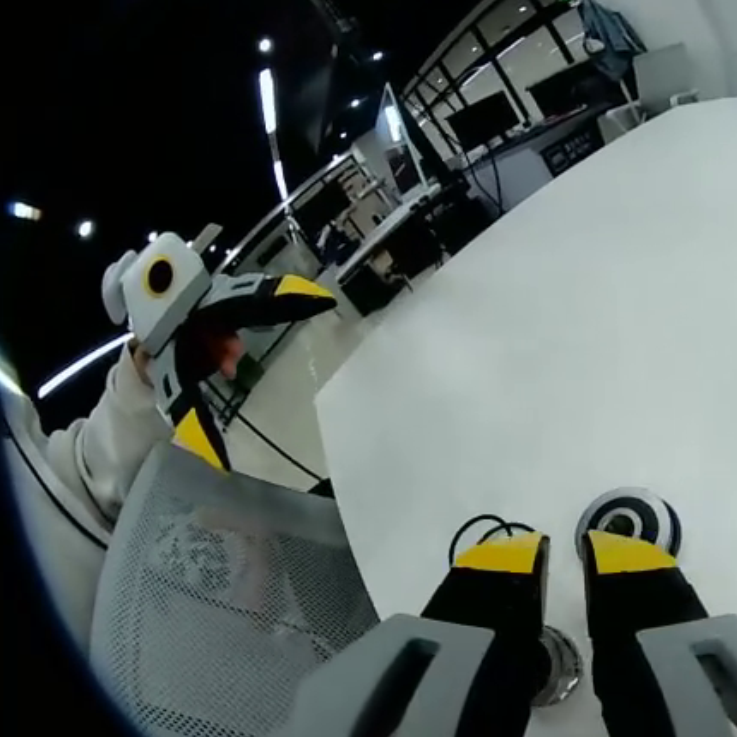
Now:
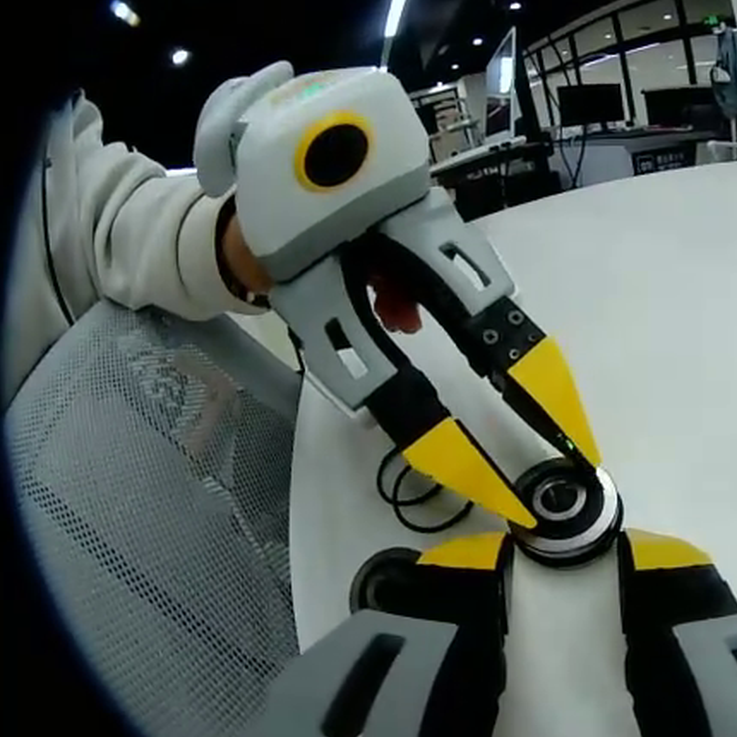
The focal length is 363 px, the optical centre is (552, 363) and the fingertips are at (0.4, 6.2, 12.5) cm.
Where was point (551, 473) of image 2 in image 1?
[606, 509]
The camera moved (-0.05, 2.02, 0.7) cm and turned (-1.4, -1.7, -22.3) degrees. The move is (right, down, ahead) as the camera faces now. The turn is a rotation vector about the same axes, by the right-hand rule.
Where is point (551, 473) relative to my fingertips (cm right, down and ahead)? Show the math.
Match in image 1: (606, 509)
Lens distortion: too large to triangulate
Estimated depth ≈ 13.1 cm
Right of the camera = (x - centre x) × depth / focal length = (551 - 552) × 13.1 / 363 = 0.0 cm
Down from the camera = (y - centre y) × depth / focal length = (473 - 363) × 13.1 / 363 = 4.0 cm
From the fingertips = (right, down, depth) - fingertips = (0.0, 4.0, 13.1) - (0.4, 6.2, 12.5) = (-0.4, -2.2, 0.6) cm
Between the fingers? no
